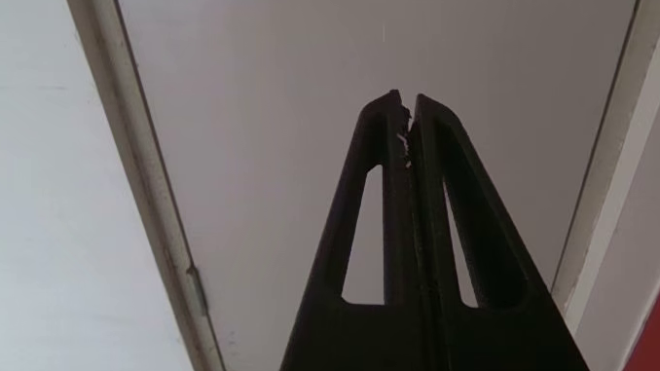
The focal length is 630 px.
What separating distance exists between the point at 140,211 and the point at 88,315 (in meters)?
0.248

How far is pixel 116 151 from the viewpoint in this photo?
2.309ft

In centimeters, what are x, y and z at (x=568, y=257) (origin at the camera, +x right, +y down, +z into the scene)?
(31.6, 9.5, 84.2)

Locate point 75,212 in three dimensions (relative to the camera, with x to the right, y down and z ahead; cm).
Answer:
(-30.6, 3.1, 77.7)

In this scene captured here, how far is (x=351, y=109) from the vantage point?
68.4cm

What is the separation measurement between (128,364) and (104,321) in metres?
0.117

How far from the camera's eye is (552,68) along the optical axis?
0.640m

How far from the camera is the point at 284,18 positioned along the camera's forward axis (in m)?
0.610

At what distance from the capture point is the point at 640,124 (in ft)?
2.166

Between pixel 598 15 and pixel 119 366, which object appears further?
pixel 119 366

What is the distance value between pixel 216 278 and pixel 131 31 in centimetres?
39.5

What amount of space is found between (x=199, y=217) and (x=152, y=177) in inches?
3.24

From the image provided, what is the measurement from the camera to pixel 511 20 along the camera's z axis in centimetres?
60.4

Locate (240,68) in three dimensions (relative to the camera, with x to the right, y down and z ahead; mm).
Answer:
(-92, -121, 654)

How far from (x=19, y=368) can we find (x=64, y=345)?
0.394 ft

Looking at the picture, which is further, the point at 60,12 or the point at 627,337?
the point at 627,337

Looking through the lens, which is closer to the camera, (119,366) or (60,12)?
(60,12)

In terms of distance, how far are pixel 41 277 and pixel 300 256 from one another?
348 mm

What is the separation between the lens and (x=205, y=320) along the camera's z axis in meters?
0.974

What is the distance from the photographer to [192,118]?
70.3cm

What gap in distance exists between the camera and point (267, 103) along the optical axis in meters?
0.685
